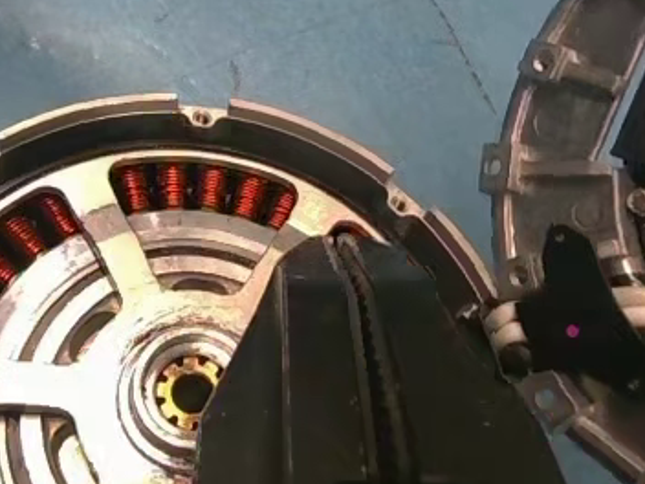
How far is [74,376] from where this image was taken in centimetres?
9.3

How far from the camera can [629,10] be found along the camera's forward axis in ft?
0.334

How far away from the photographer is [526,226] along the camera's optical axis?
110 millimetres

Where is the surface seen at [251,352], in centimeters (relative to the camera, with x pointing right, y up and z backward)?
(-0.8, -1.2, -8.2)

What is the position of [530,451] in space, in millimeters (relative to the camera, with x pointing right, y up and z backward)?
(17, -18, -65)

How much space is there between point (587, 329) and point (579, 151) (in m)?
0.025

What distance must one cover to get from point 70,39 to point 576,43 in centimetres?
10.3

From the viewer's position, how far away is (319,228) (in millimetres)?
106

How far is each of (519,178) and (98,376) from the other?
0.067 m

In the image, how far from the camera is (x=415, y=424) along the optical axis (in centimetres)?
6.3

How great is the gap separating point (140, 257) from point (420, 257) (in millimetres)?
41

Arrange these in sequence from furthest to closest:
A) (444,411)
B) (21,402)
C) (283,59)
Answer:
(283,59) > (21,402) > (444,411)

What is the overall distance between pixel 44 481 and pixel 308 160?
0.057 m

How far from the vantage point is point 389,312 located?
8.0 centimetres

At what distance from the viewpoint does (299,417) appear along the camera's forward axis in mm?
64

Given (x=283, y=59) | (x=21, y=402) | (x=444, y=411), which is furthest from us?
(x=283, y=59)

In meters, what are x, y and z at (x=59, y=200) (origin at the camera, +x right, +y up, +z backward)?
(-0.038, 0.006, -0.103)

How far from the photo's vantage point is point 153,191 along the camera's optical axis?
0.353 feet

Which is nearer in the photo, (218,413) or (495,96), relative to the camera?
(218,413)

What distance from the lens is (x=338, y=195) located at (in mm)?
110

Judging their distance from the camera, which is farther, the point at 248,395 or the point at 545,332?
the point at 545,332

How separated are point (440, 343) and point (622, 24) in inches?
2.23

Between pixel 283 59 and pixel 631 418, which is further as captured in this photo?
pixel 283 59
